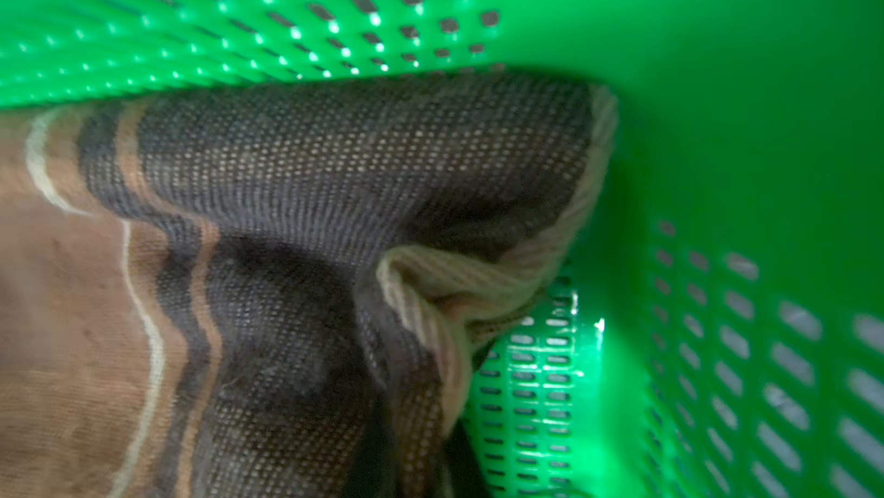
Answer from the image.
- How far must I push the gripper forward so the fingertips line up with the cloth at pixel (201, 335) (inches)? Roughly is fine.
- 1 in in the pointing direction.
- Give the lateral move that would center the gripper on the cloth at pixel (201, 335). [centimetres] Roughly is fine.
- Something like 7 cm to the left.
